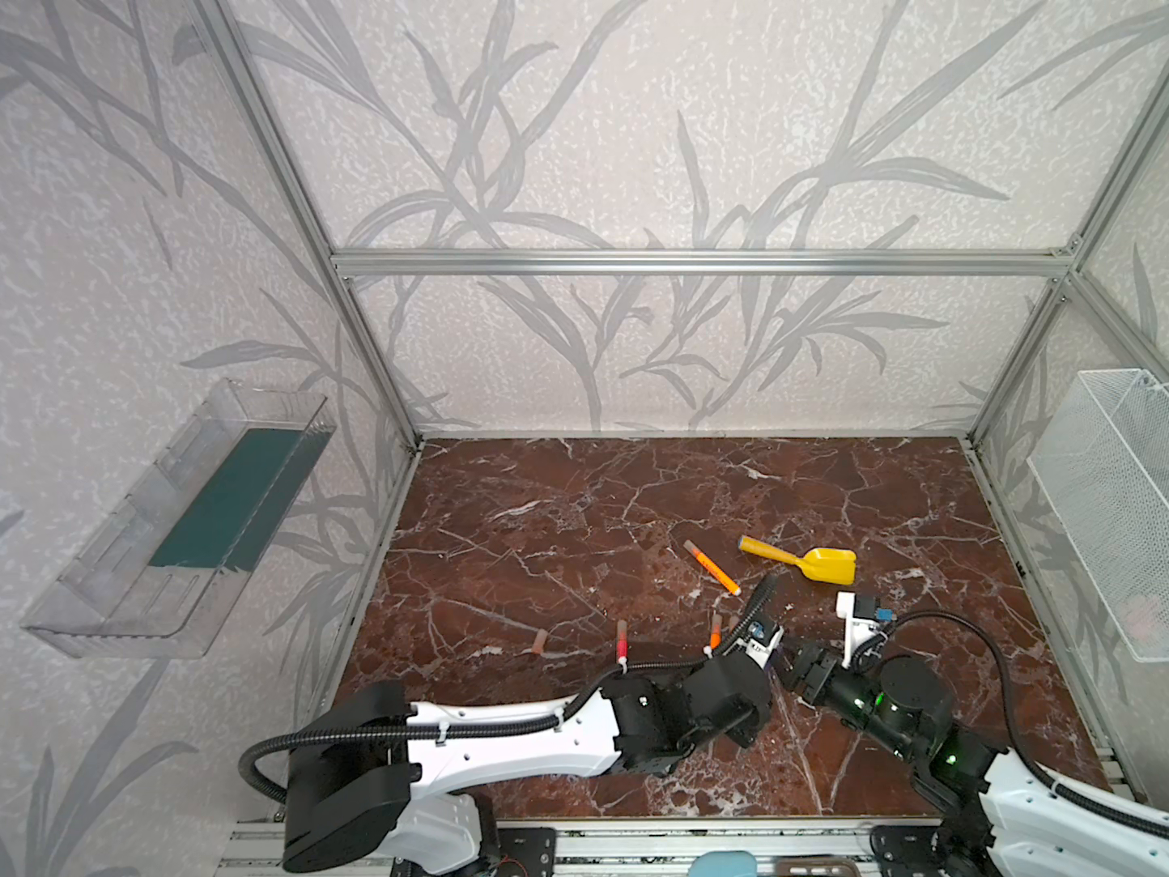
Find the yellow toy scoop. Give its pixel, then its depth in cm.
(826, 564), 103.5 cm
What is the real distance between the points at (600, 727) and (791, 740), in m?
0.43
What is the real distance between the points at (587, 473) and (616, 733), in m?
0.71
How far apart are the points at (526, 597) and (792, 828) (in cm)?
52.9
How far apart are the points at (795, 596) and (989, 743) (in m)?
0.41
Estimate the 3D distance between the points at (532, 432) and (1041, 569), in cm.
102.8
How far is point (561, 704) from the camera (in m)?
0.52
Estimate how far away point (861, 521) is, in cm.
110.5
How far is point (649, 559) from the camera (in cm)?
104.8
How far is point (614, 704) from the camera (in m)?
0.55
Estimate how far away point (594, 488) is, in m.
1.15
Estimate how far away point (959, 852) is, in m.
0.65
